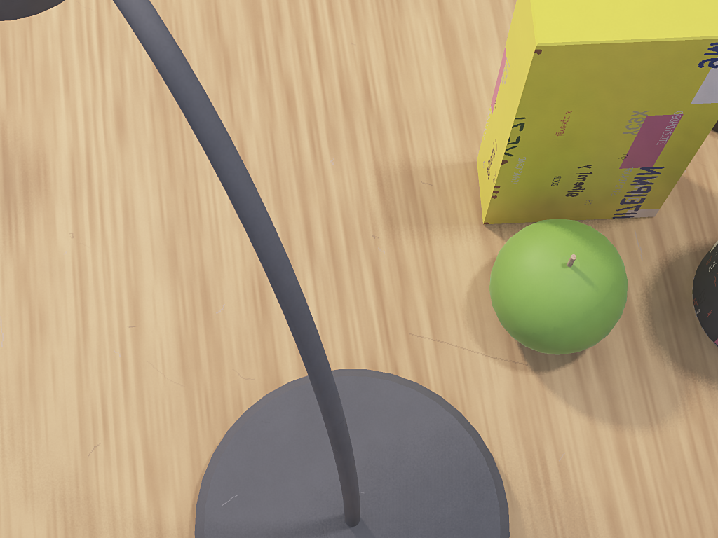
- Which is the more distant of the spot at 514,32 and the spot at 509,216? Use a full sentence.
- Measured from the camera, the farther of the spot at 514,32 and the spot at 509,216 is the spot at 509,216.
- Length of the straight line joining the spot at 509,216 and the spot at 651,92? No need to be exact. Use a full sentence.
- The spot at 509,216 and the spot at 651,92 are 134 mm apart.
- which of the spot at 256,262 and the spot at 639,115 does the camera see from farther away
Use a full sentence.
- From the camera's viewpoint, the farther of the spot at 256,262 and the spot at 639,115 is the spot at 256,262.
